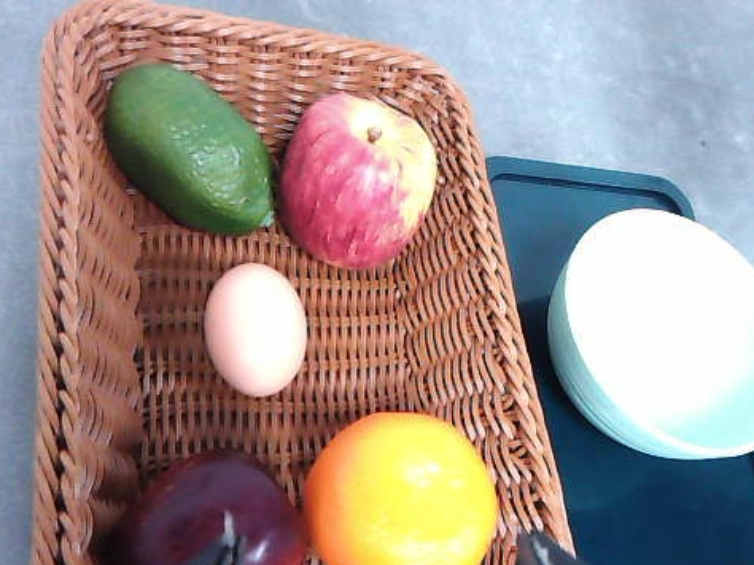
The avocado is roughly 55 millimeters across.
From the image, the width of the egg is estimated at 43 millimeters.
